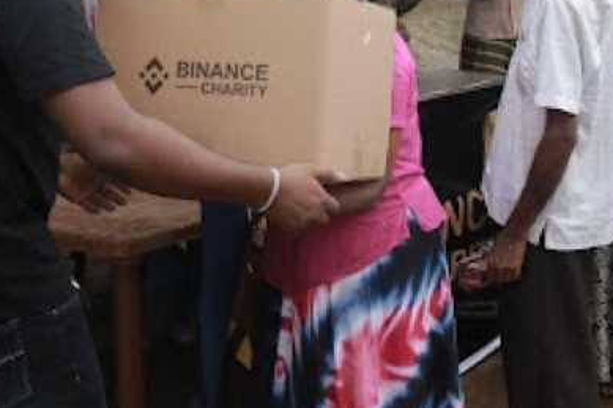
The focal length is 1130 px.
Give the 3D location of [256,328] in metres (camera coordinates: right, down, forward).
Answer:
(-0.12, 0.30, 2.73)

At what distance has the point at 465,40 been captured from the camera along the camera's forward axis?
244 inches

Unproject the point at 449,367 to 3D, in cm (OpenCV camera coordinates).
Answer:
(34, 39, 276)

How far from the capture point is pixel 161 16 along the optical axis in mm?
2194

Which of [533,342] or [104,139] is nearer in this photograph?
[104,139]

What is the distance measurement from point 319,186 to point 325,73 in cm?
21

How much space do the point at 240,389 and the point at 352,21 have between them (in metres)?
1.12

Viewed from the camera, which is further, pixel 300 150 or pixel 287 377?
pixel 287 377

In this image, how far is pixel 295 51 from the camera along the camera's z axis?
6.91 feet

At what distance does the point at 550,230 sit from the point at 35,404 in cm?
134

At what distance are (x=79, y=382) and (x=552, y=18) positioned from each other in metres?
1.33

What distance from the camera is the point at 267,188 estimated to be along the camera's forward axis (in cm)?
203

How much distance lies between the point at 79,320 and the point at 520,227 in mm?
1161

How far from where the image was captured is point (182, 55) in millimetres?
2178

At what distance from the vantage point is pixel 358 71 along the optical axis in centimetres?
219

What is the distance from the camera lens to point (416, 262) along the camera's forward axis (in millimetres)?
2606

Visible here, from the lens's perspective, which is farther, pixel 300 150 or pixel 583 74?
pixel 583 74

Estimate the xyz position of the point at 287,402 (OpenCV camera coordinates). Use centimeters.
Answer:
(-4, 45, 262)

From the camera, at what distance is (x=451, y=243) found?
3928 millimetres

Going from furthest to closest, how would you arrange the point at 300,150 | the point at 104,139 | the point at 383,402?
the point at 383,402 > the point at 300,150 > the point at 104,139

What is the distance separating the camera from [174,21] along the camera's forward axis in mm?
2184

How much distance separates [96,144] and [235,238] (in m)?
1.14

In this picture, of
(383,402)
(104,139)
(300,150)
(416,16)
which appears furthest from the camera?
(416,16)
